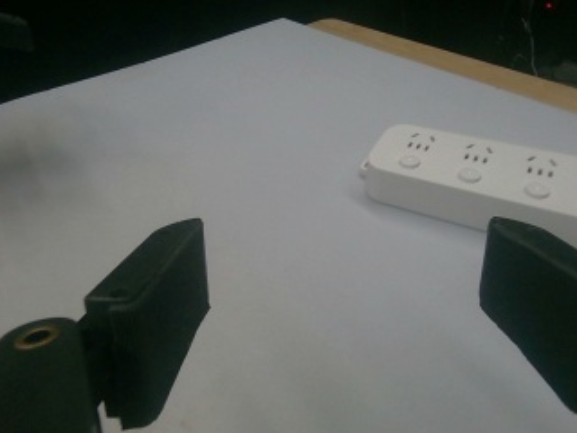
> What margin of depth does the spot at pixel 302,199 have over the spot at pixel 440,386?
That's about 117 mm.
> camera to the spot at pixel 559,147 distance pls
About 322 mm from the camera.
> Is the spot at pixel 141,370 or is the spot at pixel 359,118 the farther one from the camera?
Looks like the spot at pixel 359,118.
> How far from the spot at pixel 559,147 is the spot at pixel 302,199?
Approximately 224 mm.
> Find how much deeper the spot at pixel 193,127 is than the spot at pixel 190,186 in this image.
Around 76 mm deeper.
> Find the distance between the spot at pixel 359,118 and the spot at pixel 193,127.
Somewhere around 170 mm.
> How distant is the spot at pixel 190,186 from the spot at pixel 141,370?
That's roughly 277 mm.
